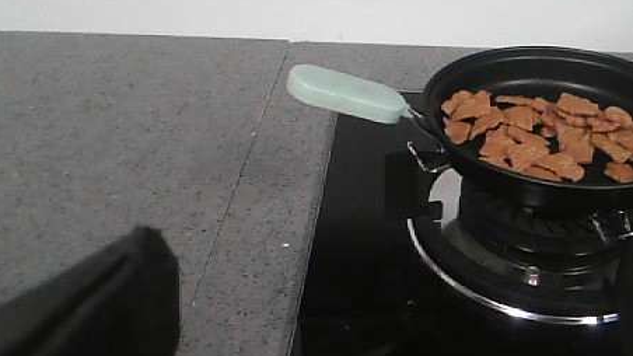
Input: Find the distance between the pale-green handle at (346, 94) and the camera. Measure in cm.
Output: about 35.9 centimetres
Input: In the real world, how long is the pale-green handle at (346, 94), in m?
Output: about 0.067 metres
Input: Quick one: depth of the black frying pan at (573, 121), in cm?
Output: about 40.9 centimetres
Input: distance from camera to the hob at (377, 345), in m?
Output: about 0.359 metres
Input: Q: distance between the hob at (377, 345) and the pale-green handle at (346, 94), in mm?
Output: about 132 millimetres
